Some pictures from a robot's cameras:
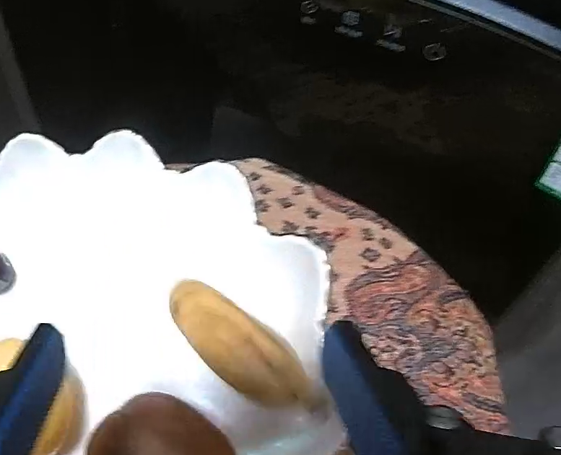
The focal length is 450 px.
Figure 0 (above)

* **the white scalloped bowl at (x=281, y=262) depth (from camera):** 19.9 cm
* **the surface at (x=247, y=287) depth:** 20.8 cm
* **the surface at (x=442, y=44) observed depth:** 23.6 cm
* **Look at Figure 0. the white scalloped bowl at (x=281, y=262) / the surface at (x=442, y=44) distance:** 16.1 cm
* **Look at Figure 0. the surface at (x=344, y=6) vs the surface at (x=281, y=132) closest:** the surface at (x=344, y=6)
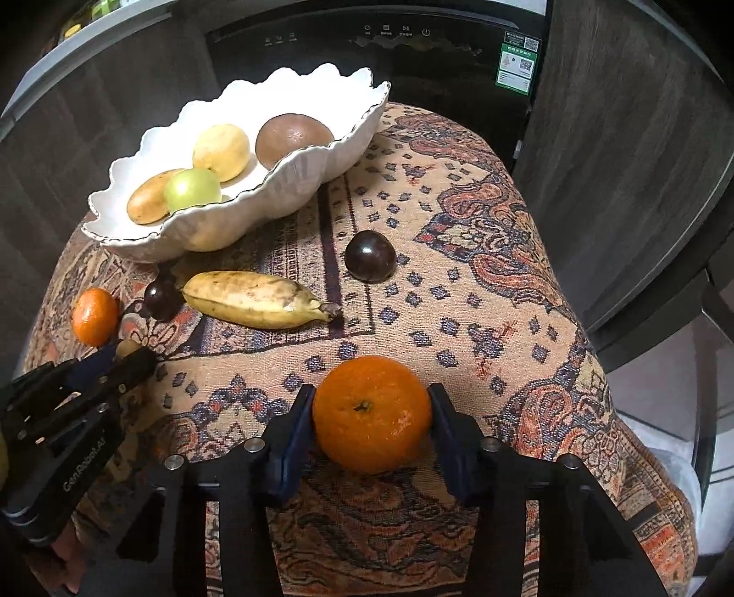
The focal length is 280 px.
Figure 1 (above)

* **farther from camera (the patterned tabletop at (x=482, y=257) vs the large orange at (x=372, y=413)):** the patterned tabletop
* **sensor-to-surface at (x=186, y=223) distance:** 10.9 cm
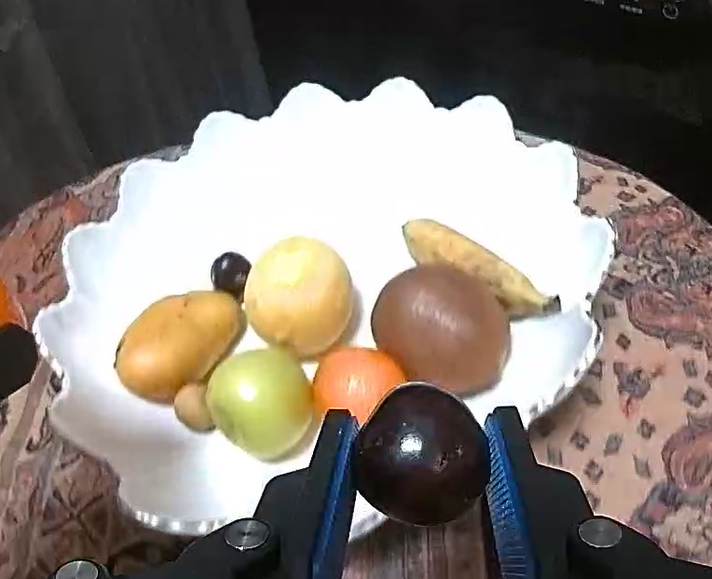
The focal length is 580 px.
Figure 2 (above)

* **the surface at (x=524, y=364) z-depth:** 25.1 cm
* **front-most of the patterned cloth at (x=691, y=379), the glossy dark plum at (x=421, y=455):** the glossy dark plum
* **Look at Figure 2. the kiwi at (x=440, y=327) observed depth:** 24.1 cm
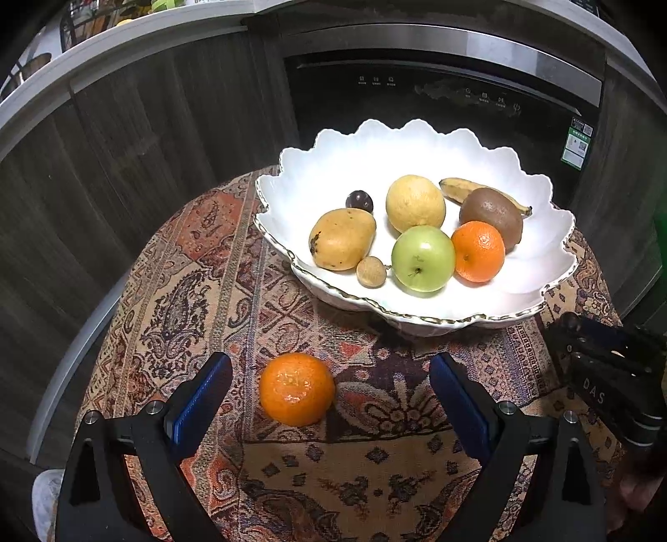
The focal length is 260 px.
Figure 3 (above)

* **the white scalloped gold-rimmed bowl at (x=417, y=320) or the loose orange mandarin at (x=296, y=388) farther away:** the loose orange mandarin
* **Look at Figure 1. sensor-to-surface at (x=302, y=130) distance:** 16.7 cm
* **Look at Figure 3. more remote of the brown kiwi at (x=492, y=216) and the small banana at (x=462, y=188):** the small banana
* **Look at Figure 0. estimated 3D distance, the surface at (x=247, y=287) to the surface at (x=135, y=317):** 6.6 cm
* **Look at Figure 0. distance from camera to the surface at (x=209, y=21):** 30.0 cm
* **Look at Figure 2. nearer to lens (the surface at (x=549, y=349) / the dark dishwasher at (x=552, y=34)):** the surface at (x=549, y=349)
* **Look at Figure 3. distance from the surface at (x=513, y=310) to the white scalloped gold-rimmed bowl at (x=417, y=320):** 7.5 cm
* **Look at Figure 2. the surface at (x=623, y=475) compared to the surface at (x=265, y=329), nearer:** the surface at (x=623, y=475)
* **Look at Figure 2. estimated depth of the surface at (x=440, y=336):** 24.0 cm
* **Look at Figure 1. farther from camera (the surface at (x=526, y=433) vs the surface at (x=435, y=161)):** the surface at (x=435, y=161)
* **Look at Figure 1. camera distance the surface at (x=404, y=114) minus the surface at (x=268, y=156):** 9.6 cm
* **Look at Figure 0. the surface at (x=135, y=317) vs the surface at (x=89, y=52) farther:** the surface at (x=89, y=52)
